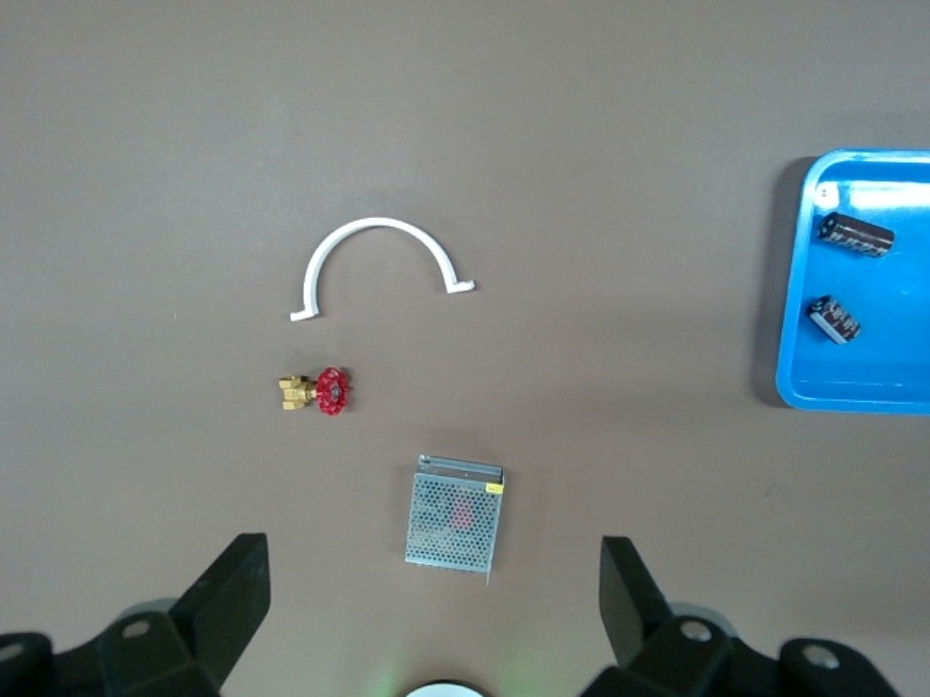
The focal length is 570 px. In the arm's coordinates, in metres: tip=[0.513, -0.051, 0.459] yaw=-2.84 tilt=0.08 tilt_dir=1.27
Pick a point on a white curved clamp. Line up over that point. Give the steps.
White curved clamp: pixel (454, 286)
Going straight down, the gripper lands at: (478, 347)
Gap right in the image: about -0.025 m
Gap up in the image: about 0.068 m
Image right, in the arm's axes = (cos(yaw), sin(yaw)) = (cos(-2.84), sin(-2.84)) = (-0.955, -0.297)
Image up, in the arm's axes = (-sin(yaw), cos(yaw)) = (0.297, -0.955)
Move = gap right * image right + gap up * image up = -0.025 * (-0.955, -0.297) + 0.068 * (0.297, -0.955) = (0.044, -0.058) m
Target = tip + move = (0.513, -0.051) + (0.044, -0.058) = (0.557, -0.109) m
Distance to move = sqrt(0.044^2 + (-0.058)^2) = 0.073 m
Lined up before moving (within 0.02 m)? 0.073 >= 0.02, so no
